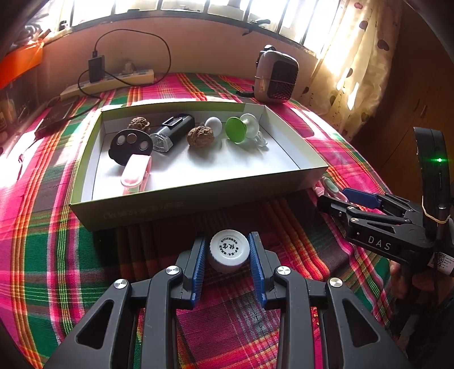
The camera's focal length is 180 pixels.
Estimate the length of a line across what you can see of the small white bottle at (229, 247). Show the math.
True size ≈ 3.0 cm
Endpoints: (225, 273), (232, 229)
Size in pixels = √((232 - 225)² + (273 - 229)²) = 45 px
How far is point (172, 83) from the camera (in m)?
0.357
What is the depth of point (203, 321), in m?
0.090
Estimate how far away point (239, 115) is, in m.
0.249
